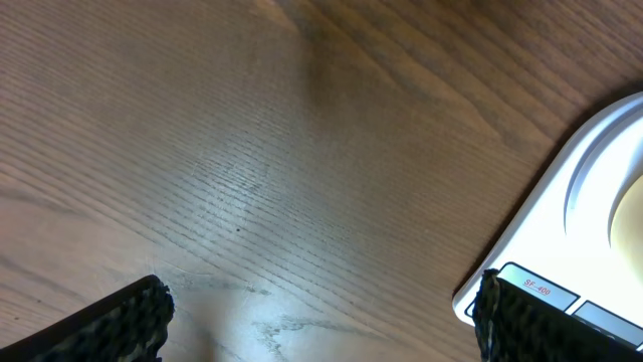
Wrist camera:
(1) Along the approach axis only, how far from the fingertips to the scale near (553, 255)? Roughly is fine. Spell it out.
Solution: Eleven centimetres.
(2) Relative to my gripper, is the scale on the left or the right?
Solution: Right.
